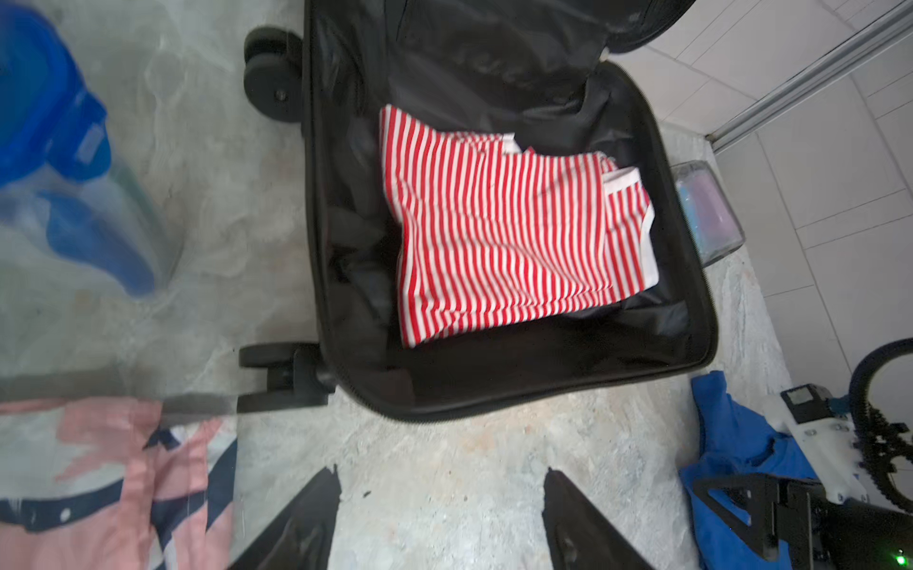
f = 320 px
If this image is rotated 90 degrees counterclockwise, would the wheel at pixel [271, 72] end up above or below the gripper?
below
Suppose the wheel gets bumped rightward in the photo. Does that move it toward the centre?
yes
